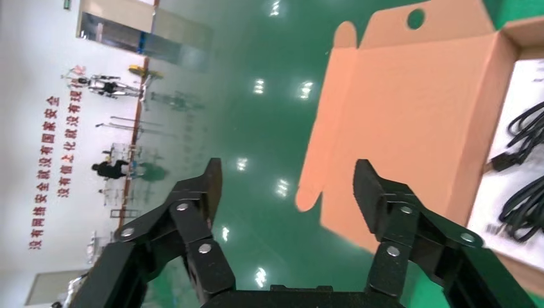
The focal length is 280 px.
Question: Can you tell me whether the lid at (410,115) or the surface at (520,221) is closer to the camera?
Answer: The surface at (520,221)

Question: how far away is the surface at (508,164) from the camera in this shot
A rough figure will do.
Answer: 271 mm

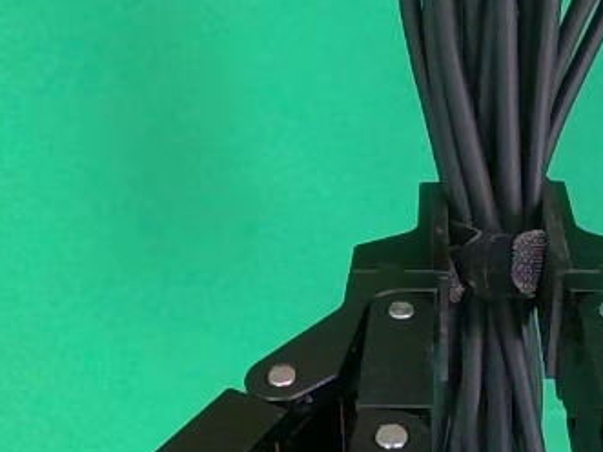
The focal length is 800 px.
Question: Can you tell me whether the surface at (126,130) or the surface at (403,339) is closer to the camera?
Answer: The surface at (403,339)

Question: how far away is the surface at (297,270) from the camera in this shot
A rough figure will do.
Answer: 303 mm

